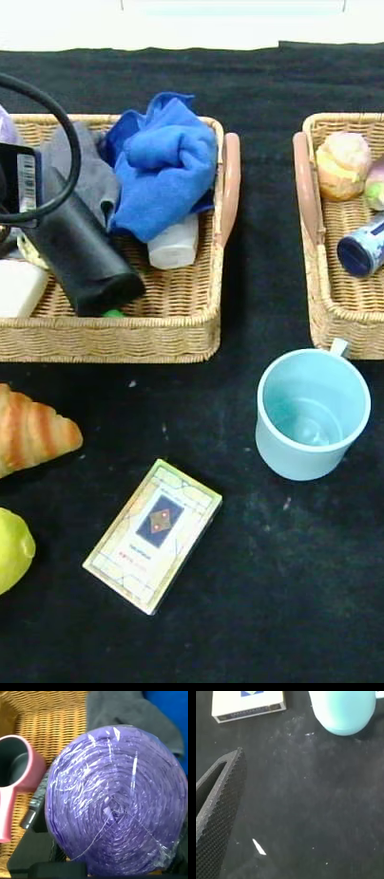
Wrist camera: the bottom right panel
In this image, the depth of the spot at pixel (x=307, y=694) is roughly 36.0 cm.
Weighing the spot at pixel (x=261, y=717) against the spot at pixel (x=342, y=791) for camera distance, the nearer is the spot at pixel (x=342, y=791).
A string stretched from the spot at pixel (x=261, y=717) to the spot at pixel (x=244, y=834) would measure 15.8 cm.
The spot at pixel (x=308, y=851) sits 27.8 cm from the camera.
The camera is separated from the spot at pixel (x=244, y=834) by 30.3 cm.
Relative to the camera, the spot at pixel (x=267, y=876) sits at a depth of 27.9 cm.
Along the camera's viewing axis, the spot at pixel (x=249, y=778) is 32.8 cm out.
